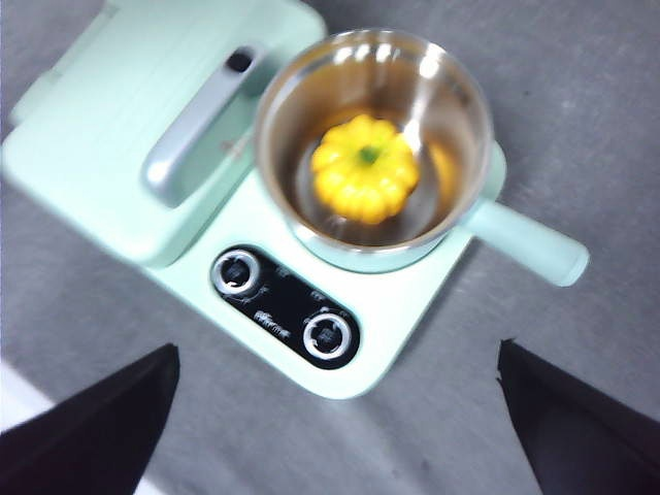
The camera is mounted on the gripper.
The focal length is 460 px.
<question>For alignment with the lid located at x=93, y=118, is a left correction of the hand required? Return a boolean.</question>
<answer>true</answer>
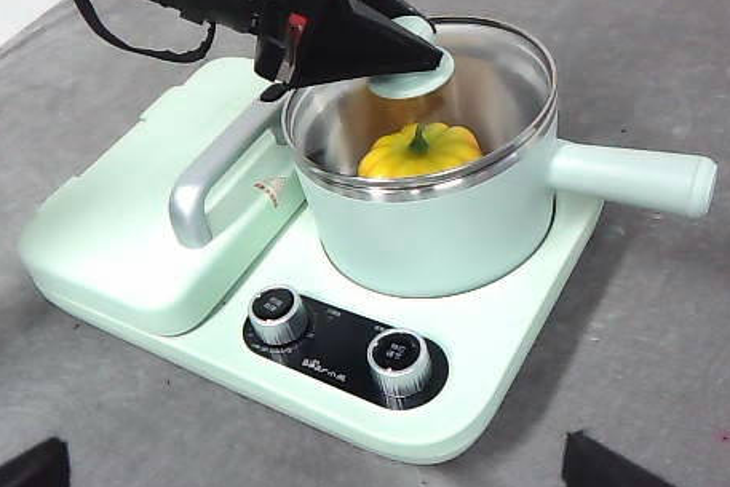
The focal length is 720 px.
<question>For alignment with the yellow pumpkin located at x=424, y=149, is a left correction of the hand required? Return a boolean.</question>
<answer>false</answer>
